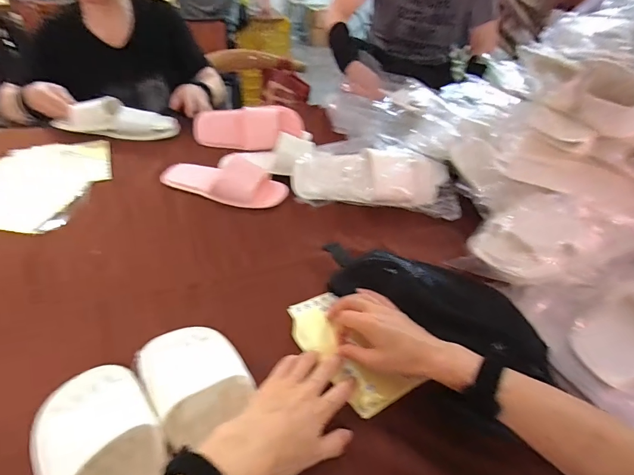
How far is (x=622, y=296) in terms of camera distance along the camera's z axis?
0.51m

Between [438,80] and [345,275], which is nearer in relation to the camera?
[345,275]

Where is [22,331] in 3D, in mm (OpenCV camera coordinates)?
(-361, 116, 438)

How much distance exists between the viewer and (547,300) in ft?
1.56

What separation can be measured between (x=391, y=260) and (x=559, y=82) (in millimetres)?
392

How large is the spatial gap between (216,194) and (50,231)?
10.33 inches

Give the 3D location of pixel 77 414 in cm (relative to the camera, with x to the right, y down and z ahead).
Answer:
(-23.5, 17.4, 35.0)

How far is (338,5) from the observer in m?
1.12

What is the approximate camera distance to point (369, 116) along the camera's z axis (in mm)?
927

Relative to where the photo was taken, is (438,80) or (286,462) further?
(438,80)

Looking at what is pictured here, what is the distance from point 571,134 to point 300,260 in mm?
493

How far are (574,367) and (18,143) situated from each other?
1039mm

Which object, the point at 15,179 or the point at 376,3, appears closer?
the point at 15,179

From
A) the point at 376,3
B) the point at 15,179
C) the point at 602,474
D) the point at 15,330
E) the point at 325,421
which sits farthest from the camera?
the point at 376,3

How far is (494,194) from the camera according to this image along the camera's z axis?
23.59 inches

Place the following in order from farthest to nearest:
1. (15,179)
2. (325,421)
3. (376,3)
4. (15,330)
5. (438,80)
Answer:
(438,80) > (376,3) > (15,179) > (15,330) > (325,421)

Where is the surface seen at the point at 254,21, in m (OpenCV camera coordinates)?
(-0.404, -1.402, 2.317)

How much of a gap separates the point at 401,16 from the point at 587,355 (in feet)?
3.65

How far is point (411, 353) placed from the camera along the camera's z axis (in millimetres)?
376

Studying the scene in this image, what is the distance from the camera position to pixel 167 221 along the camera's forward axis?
62.3cm

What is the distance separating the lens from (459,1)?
1.12 metres

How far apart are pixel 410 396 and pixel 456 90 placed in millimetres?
667

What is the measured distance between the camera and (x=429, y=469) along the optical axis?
359 mm
